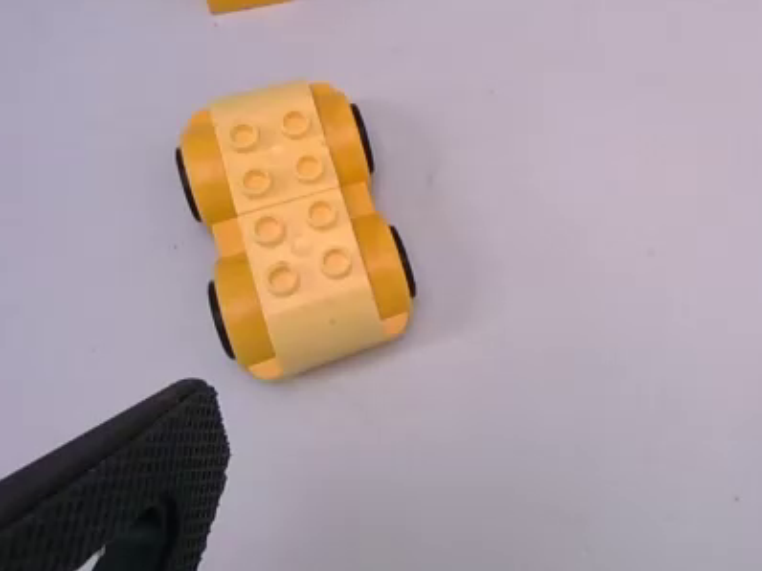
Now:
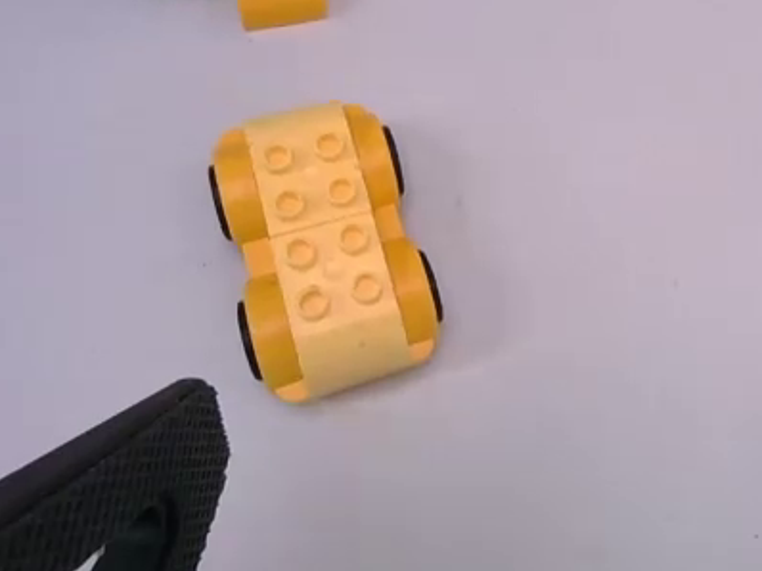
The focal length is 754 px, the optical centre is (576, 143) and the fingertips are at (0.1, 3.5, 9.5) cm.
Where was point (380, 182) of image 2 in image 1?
[348, 160]
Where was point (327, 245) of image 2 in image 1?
[295, 221]
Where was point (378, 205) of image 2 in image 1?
[347, 182]
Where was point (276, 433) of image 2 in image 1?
[255, 414]
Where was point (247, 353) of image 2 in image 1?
[219, 332]
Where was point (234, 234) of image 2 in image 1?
[203, 215]
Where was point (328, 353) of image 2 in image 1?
[299, 330]
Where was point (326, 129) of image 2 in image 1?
[292, 107]
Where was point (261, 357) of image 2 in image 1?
[233, 336]
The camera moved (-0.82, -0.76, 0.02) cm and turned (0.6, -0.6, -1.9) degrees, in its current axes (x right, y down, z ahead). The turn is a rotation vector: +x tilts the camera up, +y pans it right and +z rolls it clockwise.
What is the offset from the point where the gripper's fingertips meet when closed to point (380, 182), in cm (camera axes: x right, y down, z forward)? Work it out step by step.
In image 1: (348, 160)
Lens distortion: small
Corrected for the turn = (348, 160) rotated by (-0.6, 0.6, 1.9) degrees = (356, 160)
Parallax in x = 356 - 380 = -24 px
Pixels from centre = 356 - 576 = -220 px
Depth = (focal length * move right - pixels from centre * move ahead) / parallax = (754 * (-0.82) - (-220) * 0.02) / (-24) = (-618.28 - (-4.4)) / (-24) = -613.88 / (-24) = 25.6 cm
Right of the camera = (x - centre x) * depth / focal length = (380 - 576) * 25.6 / 754 = -6.7 cm
Down from the camera = (y - centre y) * depth / focal length = (182 - 143) * 25.6 / 754 = 1.3 cm
From the fingertips = (right, down, depth) - fingertips = (-6.7, 1.3, 25.6) - (0.1, 3.5, 9.5) = (-6.8, -2.2, 16.1) cm
Would closing now pinch that exact spot? no
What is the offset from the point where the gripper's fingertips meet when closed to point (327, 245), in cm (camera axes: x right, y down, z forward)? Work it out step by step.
In image 1: (295, 221)
Lens distortion: small
Corrected for the turn = (295, 221) rotated by (-0.6, 0.6, 1.9) degrees = (301, 219)
Parallax in x = 301 - 327 = -26 px
Pixels from centre = 301 - 576 = -275 px
Depth = (focal length * move right - pixels from centre * move ahead) / parallax = (754 * (-0.82) - (-275) * 0.02) / (-26) = (-618.28 - (-5.5)) / (-26) = -612.78 / (-26) = 23.6 cm
Right of the camera = (x - centre x) * depth / focal length = (327 - 576) * 23.6 / 754 = -7.8 cm
Down from the camera = (y - centre y) * depth / focal length = (245 - 143) * 23.6 / 754 = 3.2 cm
From the fingertips = (right, down, depth) - fingertips = (-7.8, 3.2, 23.6) - (0.1, 3.5, 9.5) = (-7.9, -0.3, 14.1) cm
Would closing now pinch that exact spot? no
